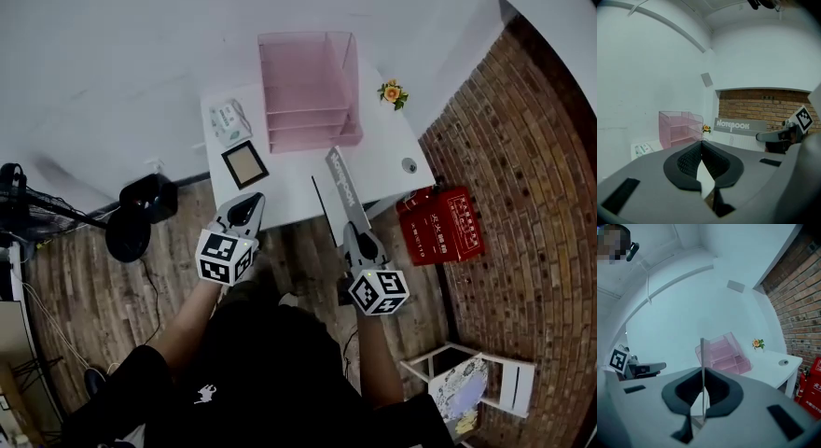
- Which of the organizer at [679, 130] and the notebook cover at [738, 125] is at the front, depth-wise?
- the notebook cover
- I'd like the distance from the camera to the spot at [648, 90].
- 0.393 metres
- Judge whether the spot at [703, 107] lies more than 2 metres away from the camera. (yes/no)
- no
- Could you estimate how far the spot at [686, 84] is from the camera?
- 0.729 metres
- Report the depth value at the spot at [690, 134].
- 0.401 metres
